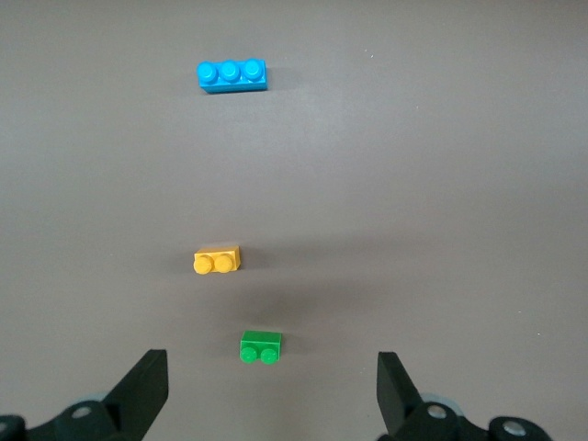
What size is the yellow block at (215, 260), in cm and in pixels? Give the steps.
Real span ≈ 6.8 cm
Edges: (193, 262), (239, 259)
Apparent span = √((239 - 193)² + (262 - 259)²) = 46 px
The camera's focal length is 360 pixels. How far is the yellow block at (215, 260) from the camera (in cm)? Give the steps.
Distance from the camera = focal length · real span / apparent span = 360 · 6.8 / 46 = 53.2 cm
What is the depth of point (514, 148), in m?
0.551
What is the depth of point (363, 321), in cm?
59.9
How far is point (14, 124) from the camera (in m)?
0.545
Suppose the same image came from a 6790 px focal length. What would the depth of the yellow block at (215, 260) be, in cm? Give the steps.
Distance from the camera = focal length · real span / apparent span = 6790 · 6.8 / 46 = 1003.7 cm
